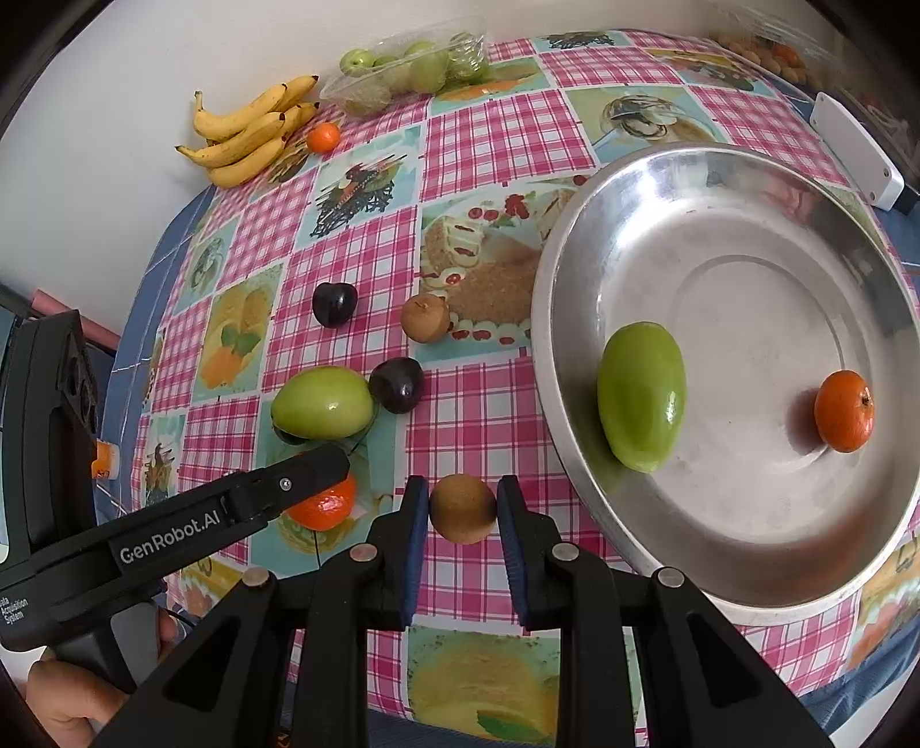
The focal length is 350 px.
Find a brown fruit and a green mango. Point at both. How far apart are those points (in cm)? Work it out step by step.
Brown fruit: at (461, 510), depth ~ 11.5 cm
Green mango: at (640, 377), depth ~ 11.5 cm
Offset in the image plane ~ 7.8 cm
Depth offset = 11.5 - 11.5 = 0.0 cm
Distance = sqrt(offset in the image plane**2 + depth offset**2) = sqrt(7.8**2 + 0.0**2) = 7.8 cm
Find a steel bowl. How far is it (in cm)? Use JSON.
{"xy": [682, 216], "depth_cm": 14.8}
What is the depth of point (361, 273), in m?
0.220
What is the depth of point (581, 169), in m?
0.182
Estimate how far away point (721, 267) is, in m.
0.138
